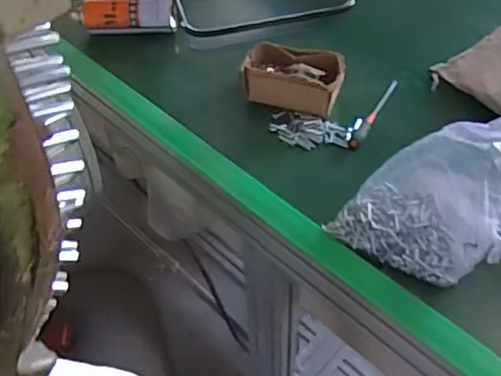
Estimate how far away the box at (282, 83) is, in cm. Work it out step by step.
Opposite edges: (241, 65), (341, 87)
Physical size across the view ≈ 16.3 cm
Size in the image = √((341 − 241)² + (87 − 65)²) = 102 px
Focal length ≈ 570 px
Distance from the camera = focal length × physical size ÷ size in the image = 570 × 16.3 ÷ 102 = 91.1 cm
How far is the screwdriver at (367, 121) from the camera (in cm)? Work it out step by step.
Opposite edges: (397, 84), (347, 142)
Physical size across the view ≈ 12.1 cm
Size in the image = √((397 − 347)² + (142 − 84)²) = 77 px
Distance from the camera = focal length × physical size ÷ size in the image = 570 × 12.1 ÷ 77 = 89.6 cm
